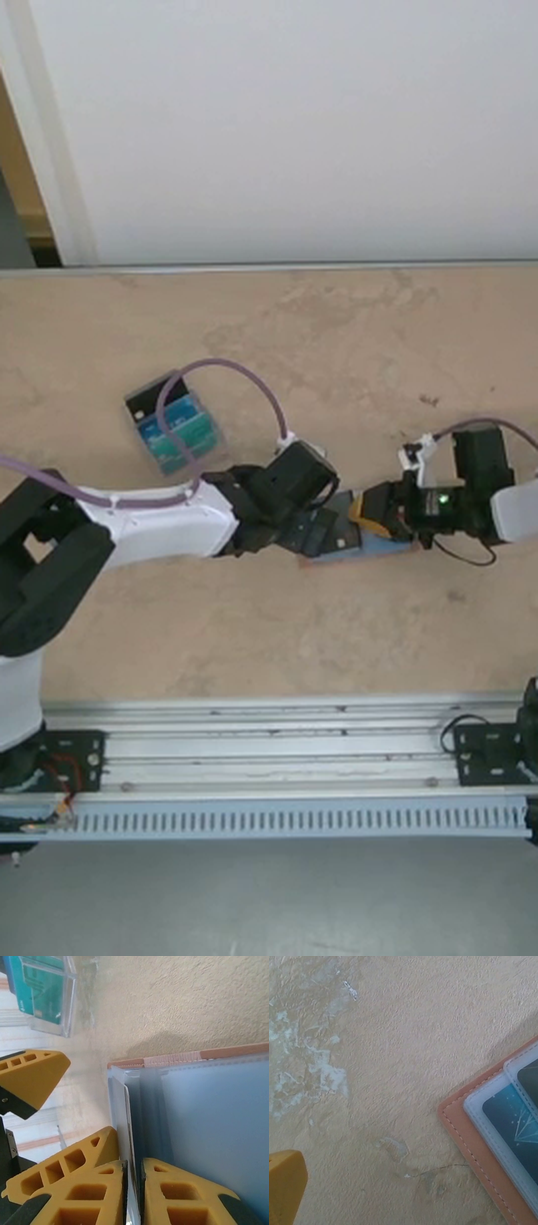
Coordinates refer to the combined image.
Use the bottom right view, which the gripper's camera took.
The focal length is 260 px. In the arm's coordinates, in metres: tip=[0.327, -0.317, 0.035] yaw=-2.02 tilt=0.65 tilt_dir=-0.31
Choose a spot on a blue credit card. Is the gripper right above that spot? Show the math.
Blue credit card: pixel (522, 1122)
Spot straight below the gripper: (436, 1150)
Offset right in the image: about 0.035 m
Offset up in the image: about 0.012 m
Image right, in the arm's axes = (cos(yaw), sin(yaw)) = (cos(-2.02), sin(-2.02)) = (-0.434, -0.901)
Image up, in the arm's axes = (-sin(yaw), cos(yaw)) = (0.901, -0.434)
Move = offset right * image right + offset up * image up = 0.035 * (-0.434, -0.901) + 0.012 * (0.901, -0.434) = (-0.004, -0.037) m
Goal = tip + move = (0.327, -0.317) + (-0.004, -0.037) = (0.323, -0.354) m
Distance to move = sqrt((-0.004)^2 + (-0.037)^2) = 0.037 m
Lined up (within 0.02 m)? 0.037 >= 0.02, so no
